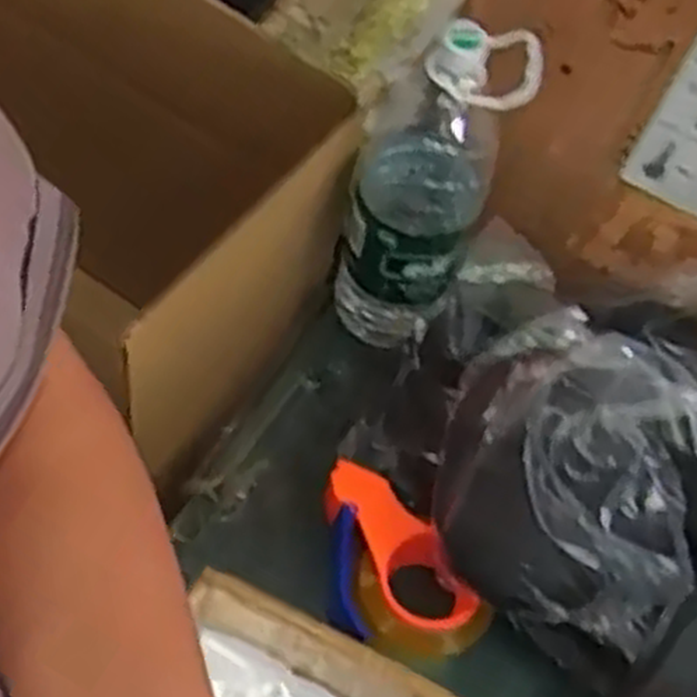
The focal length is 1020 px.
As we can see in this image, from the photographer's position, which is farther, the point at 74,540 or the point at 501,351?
the point at 501,351

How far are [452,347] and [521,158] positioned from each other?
0.578 ft

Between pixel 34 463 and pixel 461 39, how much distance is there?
44.7 centimetres

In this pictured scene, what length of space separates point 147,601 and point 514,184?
25.74 inches

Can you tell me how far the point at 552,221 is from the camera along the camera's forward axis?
3.062ft

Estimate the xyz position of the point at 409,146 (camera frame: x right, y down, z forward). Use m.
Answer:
(0.046, -0.155, 0.812)

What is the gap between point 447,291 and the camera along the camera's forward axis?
0.865 metres

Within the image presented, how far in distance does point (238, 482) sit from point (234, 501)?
0.055ft

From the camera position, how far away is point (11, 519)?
0.360 metres

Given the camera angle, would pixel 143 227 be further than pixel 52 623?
Yes

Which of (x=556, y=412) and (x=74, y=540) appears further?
(x=556, y=412)

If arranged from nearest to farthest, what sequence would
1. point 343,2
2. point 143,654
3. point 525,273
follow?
point 143,654 < point 525,273 < point 343,2

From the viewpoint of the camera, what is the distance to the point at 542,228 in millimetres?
950

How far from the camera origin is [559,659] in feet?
2.537

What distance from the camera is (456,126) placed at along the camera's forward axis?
2.461 ft

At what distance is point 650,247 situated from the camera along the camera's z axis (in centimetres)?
87.7

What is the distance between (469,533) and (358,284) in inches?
10.33

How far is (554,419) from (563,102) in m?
0.294

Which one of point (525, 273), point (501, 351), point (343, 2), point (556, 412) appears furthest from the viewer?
point (343, 2)

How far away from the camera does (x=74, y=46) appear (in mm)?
988

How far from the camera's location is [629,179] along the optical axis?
33.02 inches

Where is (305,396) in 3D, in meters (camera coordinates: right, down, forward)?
(-0.038, 0.043, 0.907)

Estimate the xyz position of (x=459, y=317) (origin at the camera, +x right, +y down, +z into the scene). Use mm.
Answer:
(92, -25, 869)
